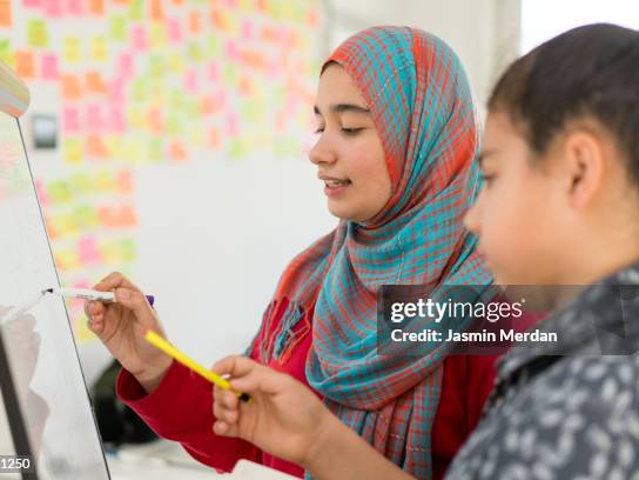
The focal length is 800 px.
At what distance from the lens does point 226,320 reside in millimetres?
2950

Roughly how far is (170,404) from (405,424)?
1.13 feet

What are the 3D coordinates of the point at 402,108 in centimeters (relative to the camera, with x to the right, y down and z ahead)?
(13, -20, 123)

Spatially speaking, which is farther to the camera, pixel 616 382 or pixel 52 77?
pixel 52 77

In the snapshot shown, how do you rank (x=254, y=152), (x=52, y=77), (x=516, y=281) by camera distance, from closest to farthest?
1. (x=516, y=281)
2. (x=52, y=77)
3. (x=254, y=152)

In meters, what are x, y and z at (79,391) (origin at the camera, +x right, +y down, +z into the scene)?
(-0.29, 0.18, 0.96)

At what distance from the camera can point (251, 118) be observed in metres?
3.00

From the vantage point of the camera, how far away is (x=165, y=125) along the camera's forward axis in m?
2.70

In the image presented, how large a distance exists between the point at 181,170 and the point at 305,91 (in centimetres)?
69

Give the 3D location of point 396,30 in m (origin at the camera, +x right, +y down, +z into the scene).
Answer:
(0.12, -0.34, 1.29)

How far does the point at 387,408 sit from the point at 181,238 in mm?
1737

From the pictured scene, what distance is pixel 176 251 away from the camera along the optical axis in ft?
9.03

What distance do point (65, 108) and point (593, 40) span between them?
6.55 ft

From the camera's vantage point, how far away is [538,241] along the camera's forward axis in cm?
73

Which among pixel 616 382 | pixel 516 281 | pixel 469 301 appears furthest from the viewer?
pixel 469 301

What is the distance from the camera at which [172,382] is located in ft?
3.87

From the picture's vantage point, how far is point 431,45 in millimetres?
1268

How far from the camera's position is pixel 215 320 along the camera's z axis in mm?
2909

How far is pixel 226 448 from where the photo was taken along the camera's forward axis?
128cm

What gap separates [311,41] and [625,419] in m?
2.73

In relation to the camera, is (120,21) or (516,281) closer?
(516,281)

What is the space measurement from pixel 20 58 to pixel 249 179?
963mm

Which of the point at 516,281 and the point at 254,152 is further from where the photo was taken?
the point at 254,152
